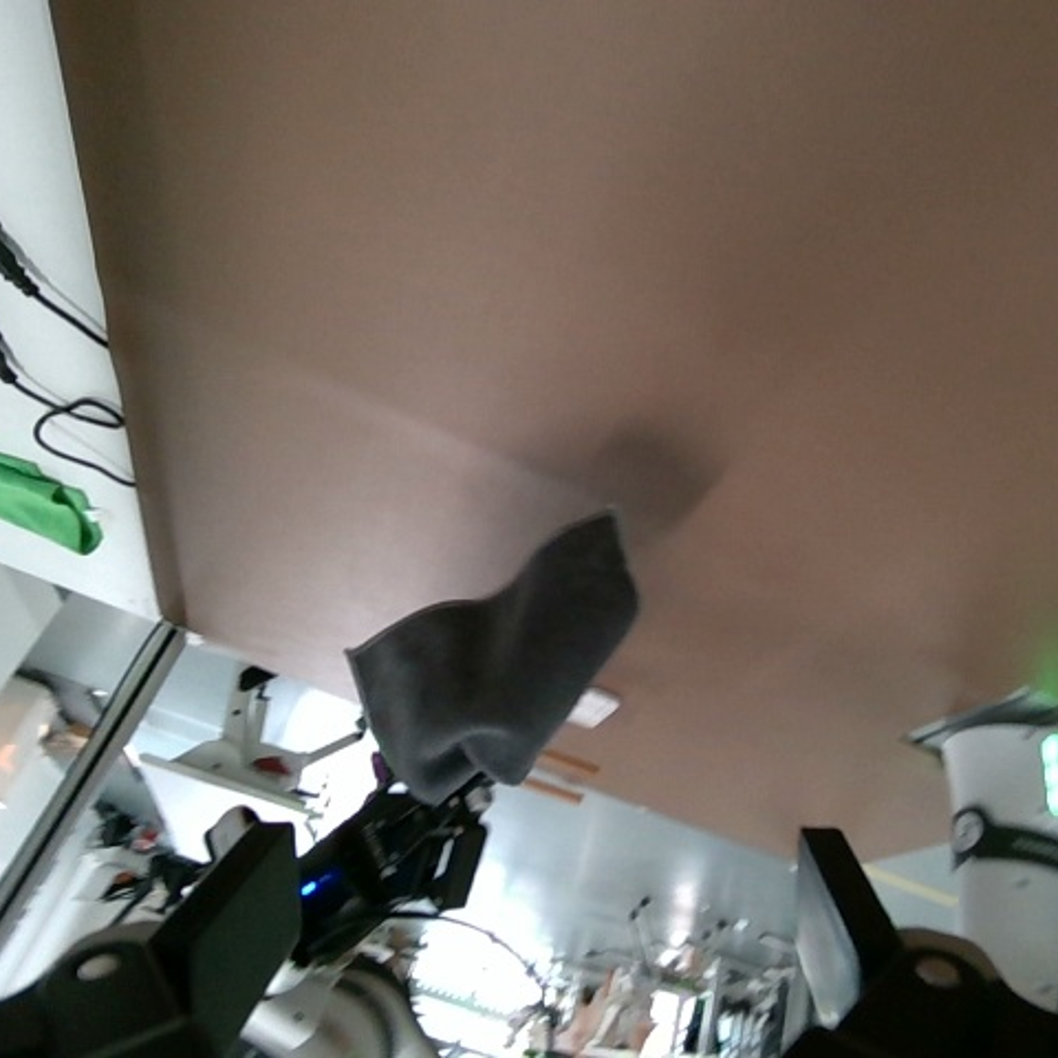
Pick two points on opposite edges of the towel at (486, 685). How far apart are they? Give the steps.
True size ≈ 21.4 cm
Opposite edges: (380, 744), (637, 603)
Size in the image = √((637 − 380)² + (744 − 603)²) = 293 px
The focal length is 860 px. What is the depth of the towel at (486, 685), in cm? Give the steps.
Distance = focal length × true size ÷ size in the image = 860 × 21.4 ÷ 293 = 62.8 cm
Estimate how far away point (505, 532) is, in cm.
85.2
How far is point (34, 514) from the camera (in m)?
1.065
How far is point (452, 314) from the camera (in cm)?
62.8
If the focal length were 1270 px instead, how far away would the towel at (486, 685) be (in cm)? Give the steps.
Distance = focal length × true size ÷ size in the image = 1270 × 21.4 ÷ 293 = 92.8 cm
